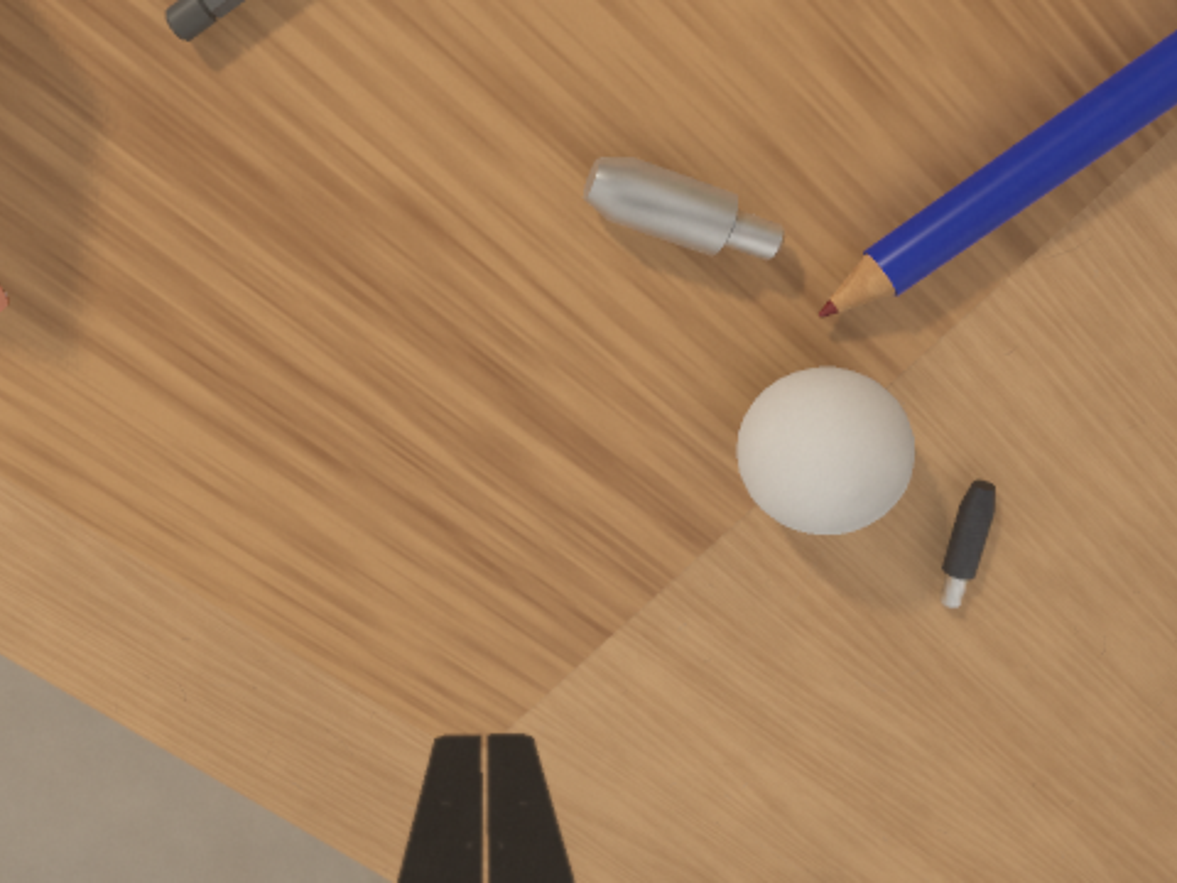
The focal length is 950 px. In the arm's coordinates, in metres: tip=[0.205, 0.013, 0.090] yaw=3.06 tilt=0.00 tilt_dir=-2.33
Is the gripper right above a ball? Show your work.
Ball: at (825, 450)
Spot straight below the gripper: (479, 423)
Error right in the picture ≈ 0.075 m
Error up in the picture ≈ 0.010 m (measured in the arm's xy plane; from this camera angle, the point appears below the landing spot)
Picture right, in the arm's axes = (cos(yaw), sin(yaw)) = (cos(3.06), sin(3.06)) = (-0.997, 0.082)
Picture up, in the arm's axes = (-sin(yaw), cos(yaw)) = (-0.082, -0.997)
Move = error right × picture right + error up × picture up = 0.075 × (-0.997, 0.082) + 0.010 × (-0.082, -0.997) = (-0.076, -0.004) m
New position = tip + move = (0.205, 0.013) + (-0.076, -0.004) = (0.129, 0.009) m
Length of the move = √((-0.076)² + (-0.004)²) = 0.076 m
Lined up (within 0.02 m)? 0.076 ≥ 0.02, so no
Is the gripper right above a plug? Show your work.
Plug: at (678, 209)
Spot straight below the gripper: (479, 423)
Error right in the picture ≈ 0.043 m
Error up in the picture ≈ 0.058 m
Picture right, in the arm's axes = (cos(yaw), sin(yaw)) = (cos(3.06), sin(3.06)) = (-0.997, 0.082)
Picture up, in the arm's axes = (-sin(yaw), cos(yaw)) = (-0.082, -0.997)
Move = error right × picture right + error up × picture up = 0.043 × (-0.997, 0.082) + 0.058 × (-0.082, -0.997) = (-0.048, -0.054) m
New position = tip + move = (0.205, 0.013) + (-0.048, -0.054) = (0.157, -0.041) m
Length of the move = √((-0.048)² + (-0.054)²) = 0.072 m
Lined up (within 0.02 m)? 0.072 ≥ 0.02, so no
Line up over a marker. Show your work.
Marker: at (1058, 150)
Spot straight below the gripper: (479, 423)
Error right in the picture ≈ 0.124 m
Error up in the picture ≈ 0.068 m
Picture right, in the arm's axes = (cos(yaw), sin(yaw)) = (cos(3.06), sin(3.06)) = (-0.997, 0.082)
Picture up, in the arm's axes = (-sin(yaw), cos(yaw)) = (-0.082, -0.997)
Move = error right × picture right + error up × picture up = 0.124 × (-0.997, 0.082) + 0.068 × (-0.082, -0.997) = (-0.129, -0.058) m
New position = tip + move = (0.205, 0.013) + (-0.129, -0.058) = (0.076, -0.045) m
Length of the move = √((-0.129)² + (-0.058)²) = 0.141 m
Lined up before the move (within 0.02 m)? 0.141 ≥ 0.02, so no
